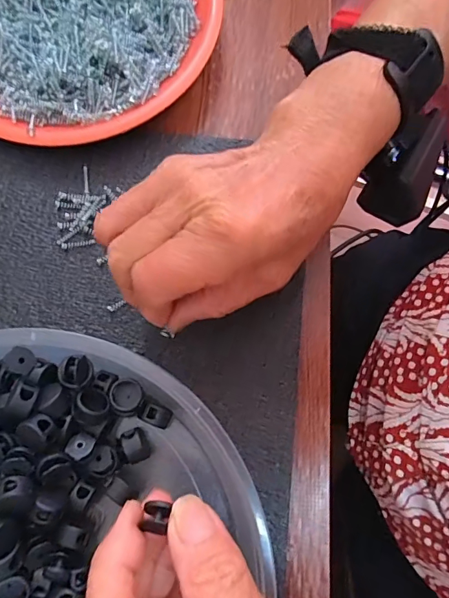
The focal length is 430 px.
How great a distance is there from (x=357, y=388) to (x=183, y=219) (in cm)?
23.2

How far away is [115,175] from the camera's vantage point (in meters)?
0.27

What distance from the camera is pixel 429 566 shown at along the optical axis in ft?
0.97

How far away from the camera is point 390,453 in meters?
0.29

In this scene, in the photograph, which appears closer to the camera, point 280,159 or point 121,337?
point 280,159

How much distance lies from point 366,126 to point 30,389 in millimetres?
200

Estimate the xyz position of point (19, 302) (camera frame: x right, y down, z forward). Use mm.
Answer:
(-120, 2, 251)

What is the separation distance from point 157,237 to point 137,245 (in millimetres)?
11

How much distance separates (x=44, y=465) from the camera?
0.20 meters

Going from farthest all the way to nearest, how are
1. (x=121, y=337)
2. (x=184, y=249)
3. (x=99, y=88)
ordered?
1. (x=99, y=88)
2. (x=121, y=337)
3. (x=184, y=249)

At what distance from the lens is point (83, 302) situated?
0.25 metres

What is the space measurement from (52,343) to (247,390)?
0.351 ft

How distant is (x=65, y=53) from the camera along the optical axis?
269mm

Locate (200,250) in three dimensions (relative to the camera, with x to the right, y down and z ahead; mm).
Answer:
(-9, -19, 169)

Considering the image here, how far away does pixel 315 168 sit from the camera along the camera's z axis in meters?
0.19

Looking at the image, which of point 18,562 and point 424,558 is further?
point 424,558

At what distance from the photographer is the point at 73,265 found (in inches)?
10.12

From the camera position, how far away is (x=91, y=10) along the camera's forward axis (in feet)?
0.91

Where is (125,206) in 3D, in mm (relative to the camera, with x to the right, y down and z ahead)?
(-44, -41, 194)

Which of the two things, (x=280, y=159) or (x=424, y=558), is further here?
(x=424, y=558)

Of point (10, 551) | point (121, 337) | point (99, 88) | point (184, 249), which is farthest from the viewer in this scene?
point (99, 88)

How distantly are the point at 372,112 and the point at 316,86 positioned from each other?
3.1 cm

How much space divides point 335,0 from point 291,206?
743 millimetres
